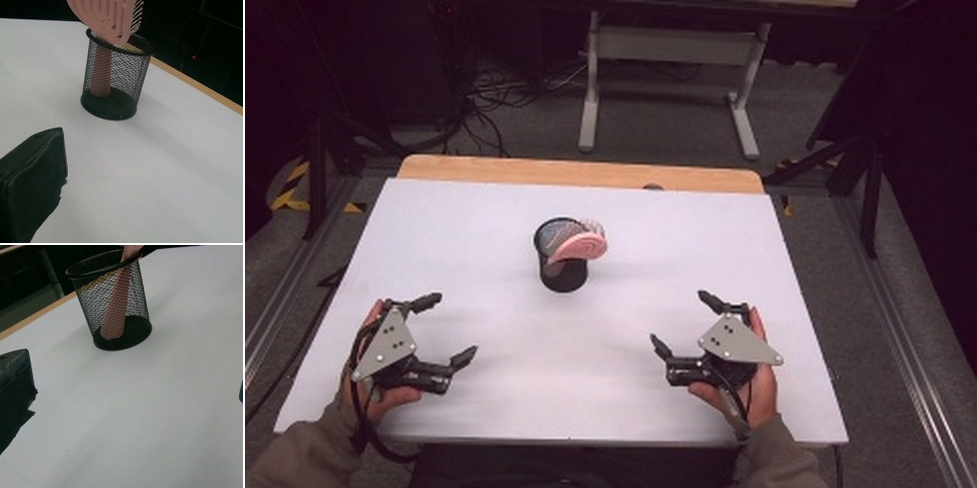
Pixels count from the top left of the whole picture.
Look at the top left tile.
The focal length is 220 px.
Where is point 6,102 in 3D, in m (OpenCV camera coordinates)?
(-0.139, -0.023, 0.287)

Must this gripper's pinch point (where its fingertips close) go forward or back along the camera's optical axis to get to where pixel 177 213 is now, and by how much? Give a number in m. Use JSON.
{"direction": "forward", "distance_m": 0.093}

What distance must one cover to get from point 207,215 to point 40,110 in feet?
0.74

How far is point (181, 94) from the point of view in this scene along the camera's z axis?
41.8 cm

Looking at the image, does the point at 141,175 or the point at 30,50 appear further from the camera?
the point at 30,50

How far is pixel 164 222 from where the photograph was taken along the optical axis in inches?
7.62

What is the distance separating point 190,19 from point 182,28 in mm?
83

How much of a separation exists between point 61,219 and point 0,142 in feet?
0.35

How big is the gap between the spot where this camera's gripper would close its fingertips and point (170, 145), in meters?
0.18

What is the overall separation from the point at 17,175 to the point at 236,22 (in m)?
1.72

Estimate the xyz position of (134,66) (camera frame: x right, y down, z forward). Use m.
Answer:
(0.016, -0.066, 0.262)

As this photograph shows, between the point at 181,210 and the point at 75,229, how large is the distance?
0.323ft

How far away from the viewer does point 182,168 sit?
9.98 inches

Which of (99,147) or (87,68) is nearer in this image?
(99,147)

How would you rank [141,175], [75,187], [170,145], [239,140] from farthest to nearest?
[239,140] → [170,145] → [141,175] → [75,187]

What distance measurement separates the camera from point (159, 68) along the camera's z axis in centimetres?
50.6

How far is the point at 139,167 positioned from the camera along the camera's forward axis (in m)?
0.24

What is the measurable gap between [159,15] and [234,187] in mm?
1695

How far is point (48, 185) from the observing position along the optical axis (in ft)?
0.25

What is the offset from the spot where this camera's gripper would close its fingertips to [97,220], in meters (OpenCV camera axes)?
(-0.041, 0.075, 0.075)

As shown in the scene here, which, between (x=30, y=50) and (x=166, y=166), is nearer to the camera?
(x=166, y=166)

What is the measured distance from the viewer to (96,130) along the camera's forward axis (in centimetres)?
27.9

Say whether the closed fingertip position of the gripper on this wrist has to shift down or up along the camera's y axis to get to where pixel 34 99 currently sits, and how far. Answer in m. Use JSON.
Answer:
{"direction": "up", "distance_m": 0.035}

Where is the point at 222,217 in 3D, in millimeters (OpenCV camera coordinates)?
(100, 96, 209)

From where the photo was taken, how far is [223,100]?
494mm

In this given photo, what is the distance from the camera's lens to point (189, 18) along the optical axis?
154.0 centimetres

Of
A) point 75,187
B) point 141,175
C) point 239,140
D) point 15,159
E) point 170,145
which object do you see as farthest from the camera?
point 239,140
